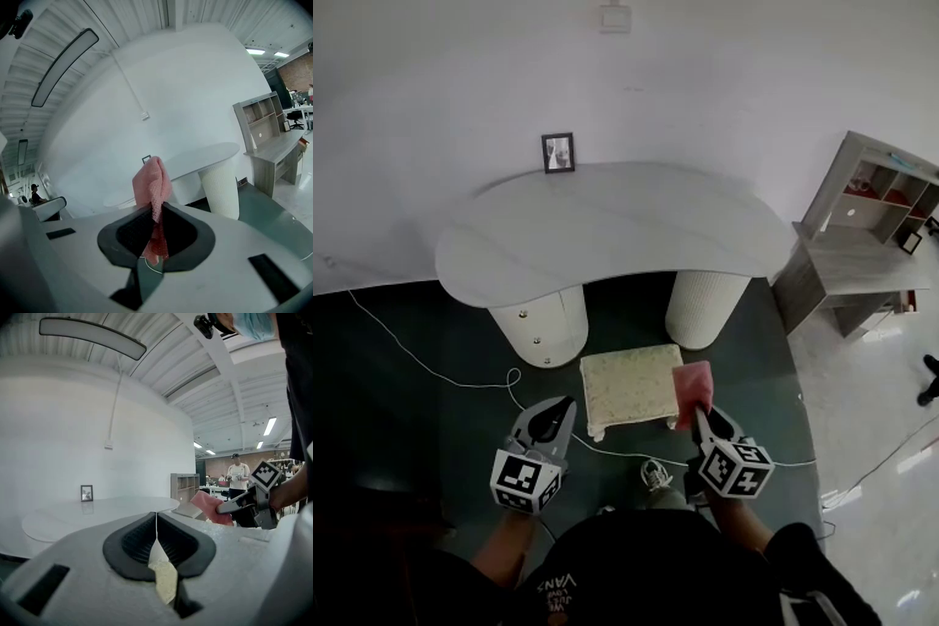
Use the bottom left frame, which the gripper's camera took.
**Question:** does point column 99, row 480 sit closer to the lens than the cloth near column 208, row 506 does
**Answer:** No.

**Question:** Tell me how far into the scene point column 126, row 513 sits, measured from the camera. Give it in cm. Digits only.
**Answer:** 58.3

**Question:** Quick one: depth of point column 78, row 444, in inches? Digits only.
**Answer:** 28.1

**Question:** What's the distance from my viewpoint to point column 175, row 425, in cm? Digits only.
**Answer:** 175.9

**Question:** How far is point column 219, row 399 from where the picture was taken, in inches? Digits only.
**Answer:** 58.4

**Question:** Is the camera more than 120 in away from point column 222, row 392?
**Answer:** No.

